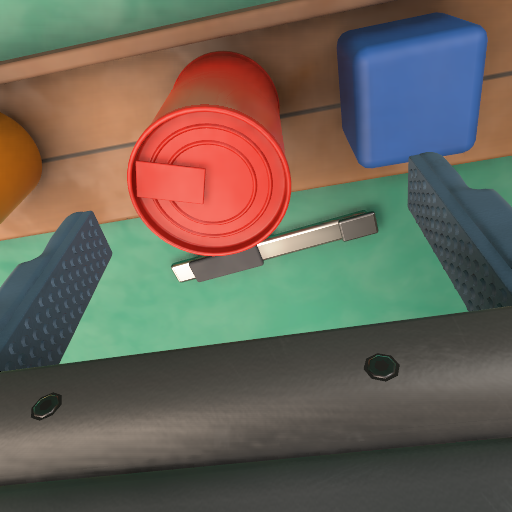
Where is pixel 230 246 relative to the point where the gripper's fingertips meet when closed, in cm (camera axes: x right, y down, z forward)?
(-0.8, 1.3, 1.4)

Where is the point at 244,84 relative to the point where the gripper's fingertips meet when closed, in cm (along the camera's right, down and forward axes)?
(-0.2, -5.1, 1.6)

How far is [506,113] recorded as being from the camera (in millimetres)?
226

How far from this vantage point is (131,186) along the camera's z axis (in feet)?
0.484

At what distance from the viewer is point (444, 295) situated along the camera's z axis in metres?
0.318

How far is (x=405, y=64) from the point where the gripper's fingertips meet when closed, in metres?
0.084

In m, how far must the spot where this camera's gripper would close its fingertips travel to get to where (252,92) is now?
0.048

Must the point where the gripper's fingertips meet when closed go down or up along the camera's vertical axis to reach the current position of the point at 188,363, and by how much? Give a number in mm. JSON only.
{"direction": "down", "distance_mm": 34}

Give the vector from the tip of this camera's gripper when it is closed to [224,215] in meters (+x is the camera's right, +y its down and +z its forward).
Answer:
(-0.009, 0.002, 0.007)

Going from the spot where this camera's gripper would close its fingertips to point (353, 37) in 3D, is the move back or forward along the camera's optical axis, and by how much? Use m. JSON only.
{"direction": "forward", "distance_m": 0.032}

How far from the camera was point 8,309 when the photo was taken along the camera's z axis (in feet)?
0.359

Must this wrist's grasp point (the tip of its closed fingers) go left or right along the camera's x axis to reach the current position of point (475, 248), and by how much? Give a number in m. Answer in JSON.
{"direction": "right", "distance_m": 0.053}

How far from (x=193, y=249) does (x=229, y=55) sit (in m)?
0.103

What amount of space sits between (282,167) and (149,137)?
46 mm

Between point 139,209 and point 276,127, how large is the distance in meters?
0.059

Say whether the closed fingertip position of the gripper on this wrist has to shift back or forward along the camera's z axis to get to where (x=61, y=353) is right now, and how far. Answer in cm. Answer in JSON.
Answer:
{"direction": "back", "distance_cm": 3.2}

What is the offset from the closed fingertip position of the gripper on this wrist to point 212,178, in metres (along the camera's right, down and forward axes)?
(-0.013, -0.010, -0.002)

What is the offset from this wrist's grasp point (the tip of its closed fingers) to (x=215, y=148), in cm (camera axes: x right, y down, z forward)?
(-1.1, -1.9, -0.8)

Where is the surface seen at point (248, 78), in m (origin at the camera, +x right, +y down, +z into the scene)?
(-0.003, -0.075, 0.179)

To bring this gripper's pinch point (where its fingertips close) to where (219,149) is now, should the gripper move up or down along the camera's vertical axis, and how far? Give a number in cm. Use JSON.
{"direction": "up", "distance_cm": 1.9}
